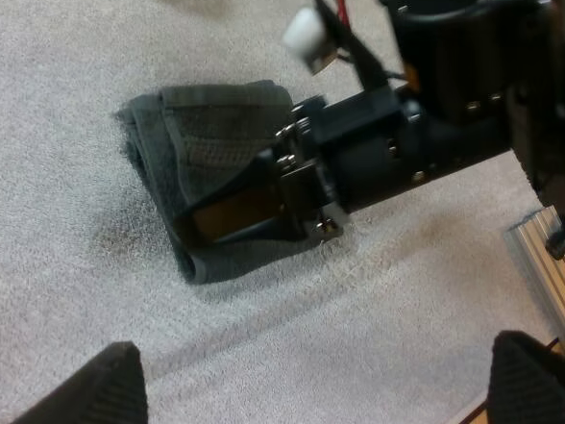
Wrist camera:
Question: So how far away from us is the spot at pixel (439,55) in this picture (centimetres)? Digits only.
Answer: 25.9

Question: So how far away from us is the spot at pixel (166,307) in this picture (centimetres)? Digits only.
Answer: 41.7

Question: So how far away from us is the spot at pixel (197,65) in this picture (centimetres)? Digits only.
Answer: 50.1

